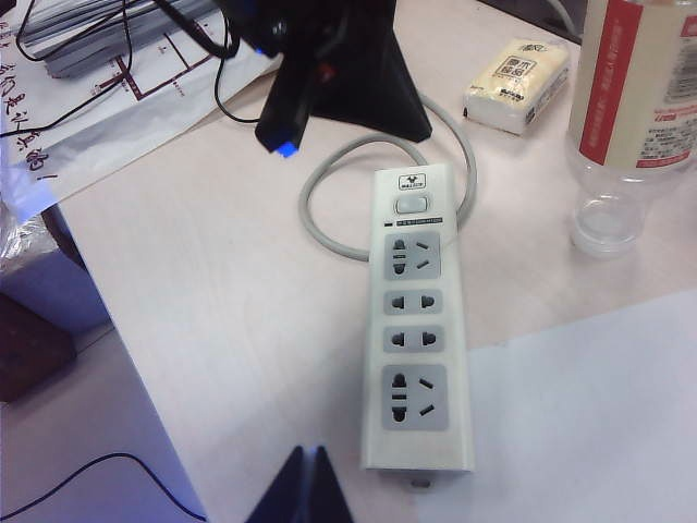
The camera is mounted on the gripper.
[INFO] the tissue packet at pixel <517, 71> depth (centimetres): 39.1
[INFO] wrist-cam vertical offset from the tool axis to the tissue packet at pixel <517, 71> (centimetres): 0.4 up
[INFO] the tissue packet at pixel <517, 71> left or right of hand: right
